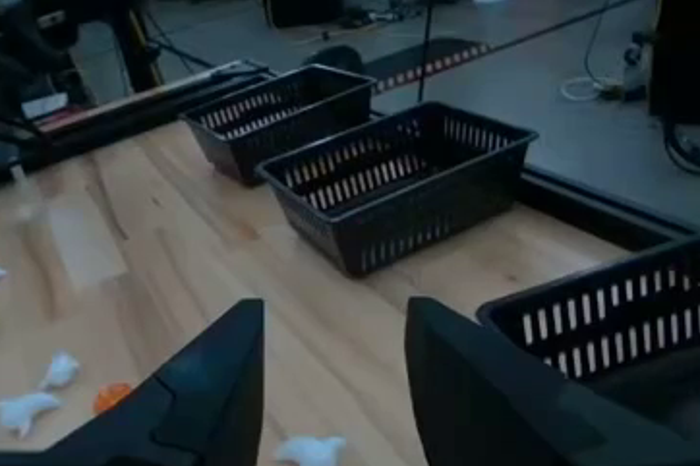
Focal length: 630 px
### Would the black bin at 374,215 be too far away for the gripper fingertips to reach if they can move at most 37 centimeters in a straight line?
No

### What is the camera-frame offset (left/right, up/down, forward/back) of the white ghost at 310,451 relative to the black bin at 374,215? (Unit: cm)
left: 4.1; down: 10.5; back: 8.4

